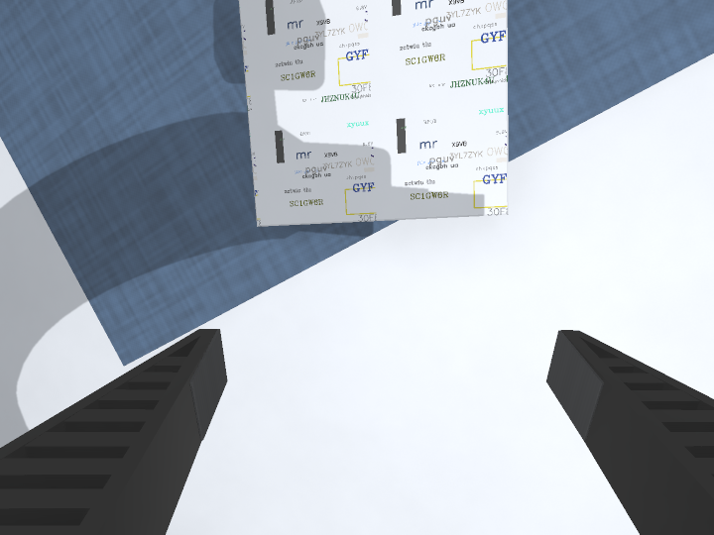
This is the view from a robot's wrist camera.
closer to viewer the surface at column 590, row 533 vs the box at pixel column 376, row 109 ... The box at pixel column 376, row 109
which nearer the surface at column 260, row 313 or the surface at column 650, row 268 ... The surface at column 650, row 268
nearer the camera, the surface at column 477, row 163 or the surface at column 316, row 470 ... The surface at column 477, row 163
viewer distance to the surface at column 511, row 441 ... 27.7 centimeters
depth reading for the surface at column 557, row 168 ... 24.9 centimeters
